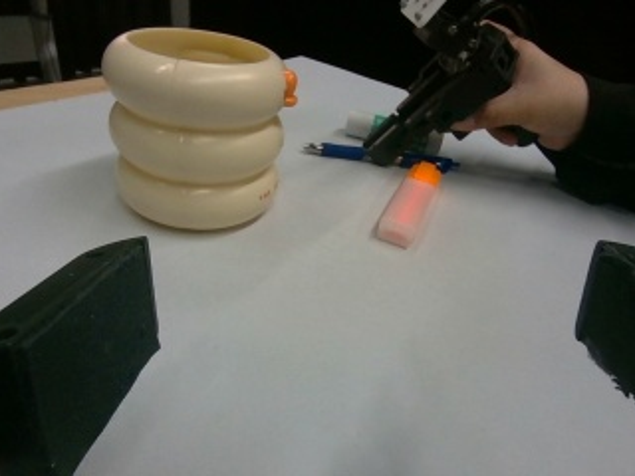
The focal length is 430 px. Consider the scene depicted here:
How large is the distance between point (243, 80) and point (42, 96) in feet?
1.131

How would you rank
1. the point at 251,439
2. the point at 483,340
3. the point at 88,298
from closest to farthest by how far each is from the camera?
1. the point at 88,298
2. the point at 251,439
3. the point at 483,340

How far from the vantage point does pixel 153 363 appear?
0.184 meters

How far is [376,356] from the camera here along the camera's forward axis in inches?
8.18

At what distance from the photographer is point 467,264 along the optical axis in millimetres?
284

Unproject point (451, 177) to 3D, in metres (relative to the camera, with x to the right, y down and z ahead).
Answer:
(0.124, -0.056, 0.397)

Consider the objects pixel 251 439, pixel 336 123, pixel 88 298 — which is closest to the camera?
pixel 88 298

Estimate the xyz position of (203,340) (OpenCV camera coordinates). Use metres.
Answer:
(-0.052, 0.047, 0.199)

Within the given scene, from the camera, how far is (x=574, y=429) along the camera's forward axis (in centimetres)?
19.0

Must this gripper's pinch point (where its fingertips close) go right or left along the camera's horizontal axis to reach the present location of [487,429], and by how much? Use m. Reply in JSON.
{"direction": "right", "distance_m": 0.062}

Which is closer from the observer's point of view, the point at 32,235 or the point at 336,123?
the point at 32,235

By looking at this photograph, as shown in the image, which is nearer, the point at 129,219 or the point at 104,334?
the point at 104,334

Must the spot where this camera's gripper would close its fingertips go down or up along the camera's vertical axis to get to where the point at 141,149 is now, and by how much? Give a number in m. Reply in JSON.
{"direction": "up", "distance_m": 0.055}

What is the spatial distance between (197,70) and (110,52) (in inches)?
2.01

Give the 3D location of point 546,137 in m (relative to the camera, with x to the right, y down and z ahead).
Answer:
(0.198, -0.087, 0.367)

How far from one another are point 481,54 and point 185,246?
0.832 feet

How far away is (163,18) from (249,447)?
280.6cm

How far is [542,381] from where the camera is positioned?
210mm

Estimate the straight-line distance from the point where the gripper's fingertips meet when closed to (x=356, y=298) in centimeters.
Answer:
12.9

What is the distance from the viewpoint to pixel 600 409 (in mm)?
202

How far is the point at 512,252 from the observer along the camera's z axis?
12.05 inches

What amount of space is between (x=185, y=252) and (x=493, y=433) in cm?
18.1

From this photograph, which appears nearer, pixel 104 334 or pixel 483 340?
pixel 104 334

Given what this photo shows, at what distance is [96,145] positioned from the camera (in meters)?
0.336

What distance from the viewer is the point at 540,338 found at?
9.31 inches

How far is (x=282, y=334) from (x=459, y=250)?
14.9 cm

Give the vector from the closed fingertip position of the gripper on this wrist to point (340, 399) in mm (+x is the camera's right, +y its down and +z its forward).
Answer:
(-2, 62, 71)
